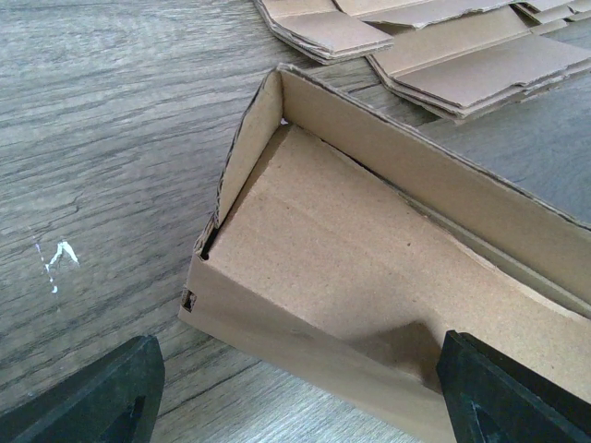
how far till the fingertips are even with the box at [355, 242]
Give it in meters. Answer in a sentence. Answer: The fingertips would draw level with the box at [355, 242] after a forward move of 0.018 m.
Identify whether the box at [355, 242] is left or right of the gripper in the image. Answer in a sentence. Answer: Compared with the jaws, the box at [355, 242] is off to the right.
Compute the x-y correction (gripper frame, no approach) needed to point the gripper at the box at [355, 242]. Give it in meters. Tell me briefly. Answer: You'd move 0.015 m right and 0.024 m up.
